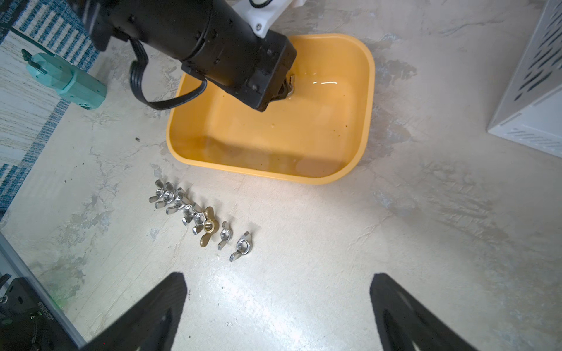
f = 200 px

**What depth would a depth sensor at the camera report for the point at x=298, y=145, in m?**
0.277

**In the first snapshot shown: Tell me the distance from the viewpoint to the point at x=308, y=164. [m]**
0.267

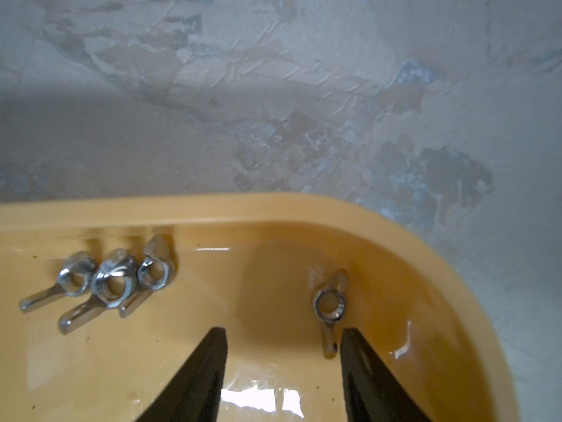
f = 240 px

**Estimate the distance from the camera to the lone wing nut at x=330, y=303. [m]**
0.114

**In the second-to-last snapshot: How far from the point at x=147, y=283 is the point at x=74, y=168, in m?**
0.291

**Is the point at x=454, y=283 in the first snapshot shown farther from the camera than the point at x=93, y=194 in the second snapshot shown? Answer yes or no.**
Yes.

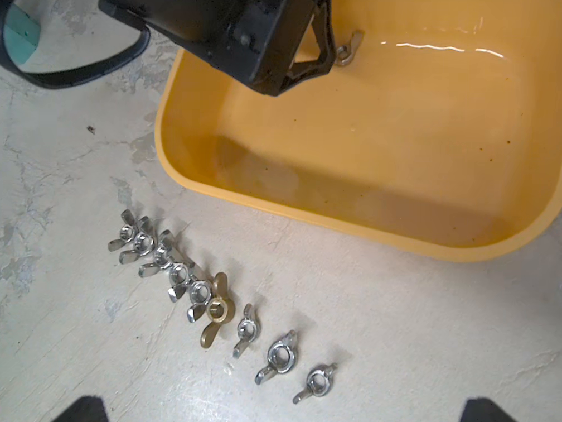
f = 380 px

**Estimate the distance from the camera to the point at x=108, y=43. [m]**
0.404

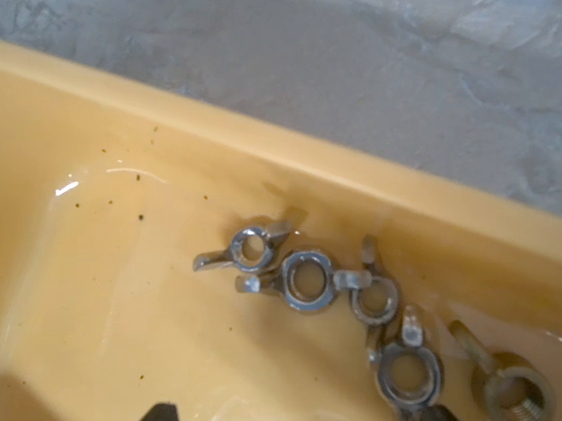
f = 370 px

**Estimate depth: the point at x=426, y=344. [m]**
0.105

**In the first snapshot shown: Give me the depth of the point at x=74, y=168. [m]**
0.397

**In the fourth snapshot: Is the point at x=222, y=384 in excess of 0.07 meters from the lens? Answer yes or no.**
Yes.

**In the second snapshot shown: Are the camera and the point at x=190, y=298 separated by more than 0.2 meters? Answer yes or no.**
No.

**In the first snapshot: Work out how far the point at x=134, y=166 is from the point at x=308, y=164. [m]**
0.313

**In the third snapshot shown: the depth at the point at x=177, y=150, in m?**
0.276

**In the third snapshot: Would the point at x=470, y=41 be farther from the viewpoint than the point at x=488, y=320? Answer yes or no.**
Yes.

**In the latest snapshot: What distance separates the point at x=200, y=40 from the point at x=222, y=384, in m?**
0.123

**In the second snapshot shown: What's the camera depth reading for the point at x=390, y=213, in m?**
0.119

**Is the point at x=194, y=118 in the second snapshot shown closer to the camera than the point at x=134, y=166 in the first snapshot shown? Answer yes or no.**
Yes.

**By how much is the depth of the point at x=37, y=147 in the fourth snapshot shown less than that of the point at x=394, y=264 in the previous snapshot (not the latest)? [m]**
0.112

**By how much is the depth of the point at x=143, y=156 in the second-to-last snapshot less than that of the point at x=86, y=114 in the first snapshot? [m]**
0.078

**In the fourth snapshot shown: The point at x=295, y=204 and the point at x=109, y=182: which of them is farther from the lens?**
point at x=109, y=182

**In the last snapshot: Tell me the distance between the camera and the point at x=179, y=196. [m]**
0.145

